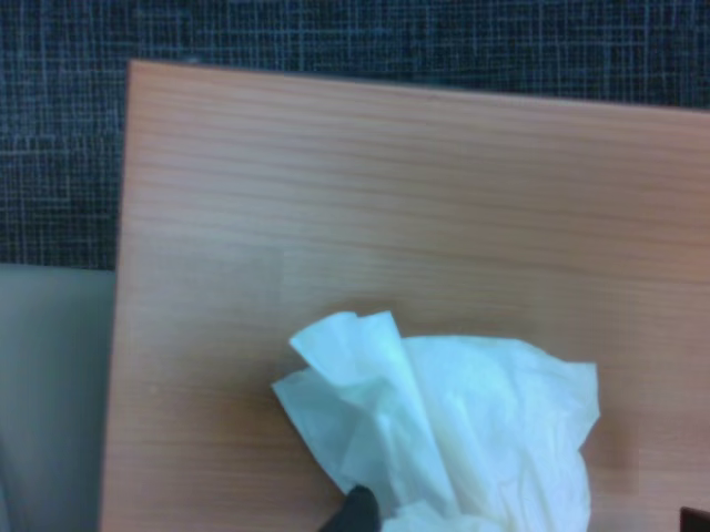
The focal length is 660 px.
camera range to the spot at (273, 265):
5.7 inches
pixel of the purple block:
Not in the image
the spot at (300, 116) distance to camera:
5.7 inches
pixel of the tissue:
(466, 433)
